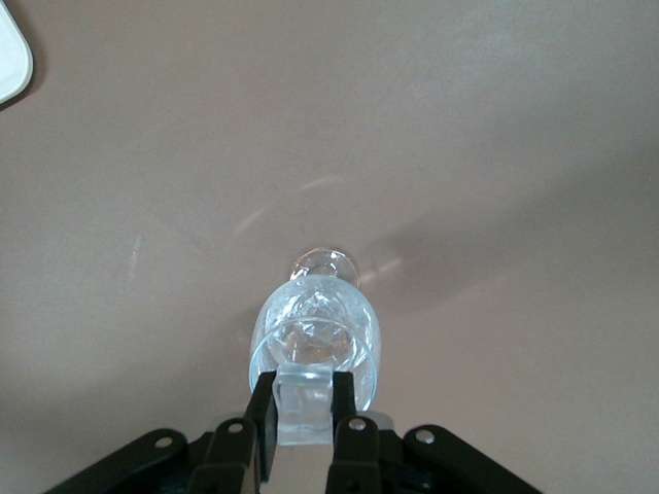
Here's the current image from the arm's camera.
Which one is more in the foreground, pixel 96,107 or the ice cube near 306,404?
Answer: the ice cube near 306,404
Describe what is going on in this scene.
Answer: A black two-fingered gripper reaches in from the bottom edge and holds a clear, blocky piece over a stemmed glass. The glass stands on a plain grey-beige surface with soft shadows and streaks of light. A corner of something white shows at the upper left.
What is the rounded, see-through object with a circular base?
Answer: It is a clear drinking glass with a foot, like a wine glass or goblet.
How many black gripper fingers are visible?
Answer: Two fingers.
